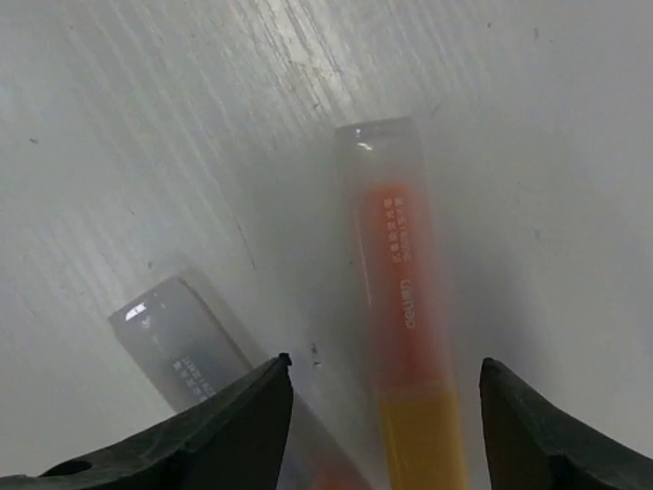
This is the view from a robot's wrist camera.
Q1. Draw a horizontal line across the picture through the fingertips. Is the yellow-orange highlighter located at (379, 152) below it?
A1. Nope.

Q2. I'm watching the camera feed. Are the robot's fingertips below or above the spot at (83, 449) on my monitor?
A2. The robot's fingertips appear above the spot at (83, 449) in the picture.

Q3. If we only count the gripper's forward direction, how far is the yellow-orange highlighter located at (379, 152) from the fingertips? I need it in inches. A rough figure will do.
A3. 2 in more.

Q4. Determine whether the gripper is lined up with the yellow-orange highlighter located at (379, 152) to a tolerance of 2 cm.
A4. nope

